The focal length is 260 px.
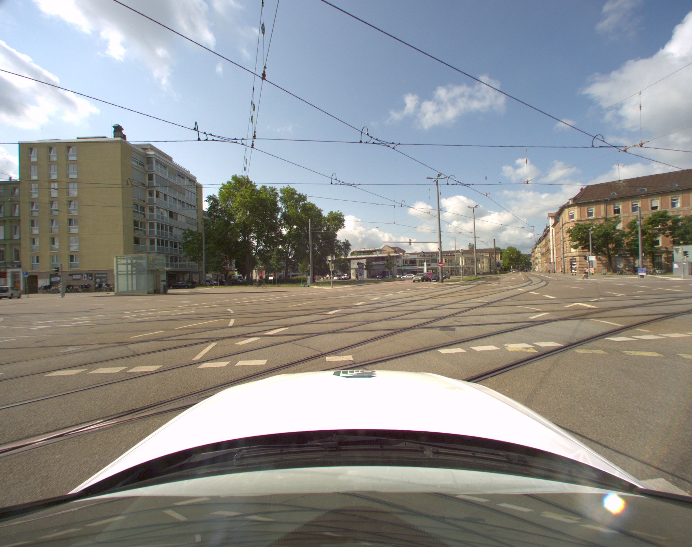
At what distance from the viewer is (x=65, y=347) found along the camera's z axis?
6.51 metres

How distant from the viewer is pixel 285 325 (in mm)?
8224

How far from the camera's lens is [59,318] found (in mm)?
12636

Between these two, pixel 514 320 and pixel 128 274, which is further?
pixel 128 274

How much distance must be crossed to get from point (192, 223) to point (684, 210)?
9560cm

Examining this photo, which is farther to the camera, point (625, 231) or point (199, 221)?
point (199, 221)

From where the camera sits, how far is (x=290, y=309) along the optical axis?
40.4ft

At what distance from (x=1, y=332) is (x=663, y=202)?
279 feet

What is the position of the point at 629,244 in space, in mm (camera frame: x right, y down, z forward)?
(52794, -5152, 49114)

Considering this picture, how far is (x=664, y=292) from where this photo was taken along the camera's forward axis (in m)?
14.0

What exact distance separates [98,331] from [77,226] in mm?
47440

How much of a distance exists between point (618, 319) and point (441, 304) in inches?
230

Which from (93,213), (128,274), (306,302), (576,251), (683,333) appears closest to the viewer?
(683,333)

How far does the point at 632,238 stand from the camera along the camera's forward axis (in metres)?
52.6

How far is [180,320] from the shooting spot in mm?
10512

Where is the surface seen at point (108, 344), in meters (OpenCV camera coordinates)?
(-6.26, 1.84, 6.70)

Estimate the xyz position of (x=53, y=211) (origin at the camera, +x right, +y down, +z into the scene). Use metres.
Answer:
(-45.74, -9.20, 39.88)

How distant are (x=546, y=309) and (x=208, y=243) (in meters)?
47.3

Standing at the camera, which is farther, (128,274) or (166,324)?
(128,274)

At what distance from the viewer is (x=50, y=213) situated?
130 ft

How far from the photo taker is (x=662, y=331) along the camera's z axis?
5780 mm

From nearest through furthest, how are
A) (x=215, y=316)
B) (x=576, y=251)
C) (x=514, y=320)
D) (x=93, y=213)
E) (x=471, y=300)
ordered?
(x=514, y=320), (x=215, y=316), (x=471, y=300), (x=93, y=213), (x=576, y=251)

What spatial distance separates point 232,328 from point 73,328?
639cm
